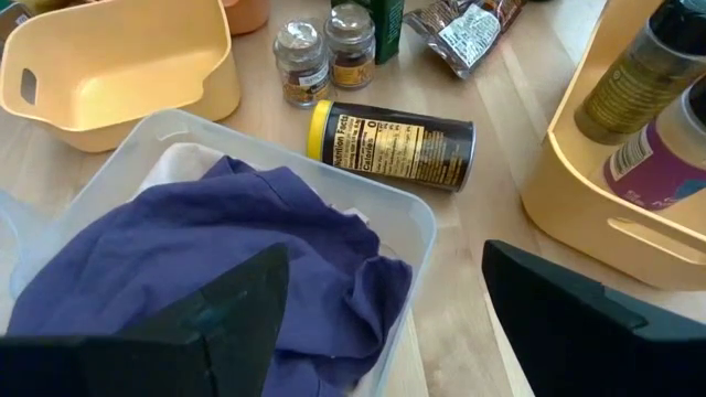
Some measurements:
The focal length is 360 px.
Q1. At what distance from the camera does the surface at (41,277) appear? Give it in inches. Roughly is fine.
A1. 7 in

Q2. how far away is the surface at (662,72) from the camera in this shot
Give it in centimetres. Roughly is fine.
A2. 22 cm

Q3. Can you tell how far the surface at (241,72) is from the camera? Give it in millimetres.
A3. 323 mm

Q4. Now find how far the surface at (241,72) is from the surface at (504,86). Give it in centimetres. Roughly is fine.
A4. 23 cm

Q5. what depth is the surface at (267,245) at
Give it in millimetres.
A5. 179 mm

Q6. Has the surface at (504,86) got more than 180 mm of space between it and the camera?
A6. yes

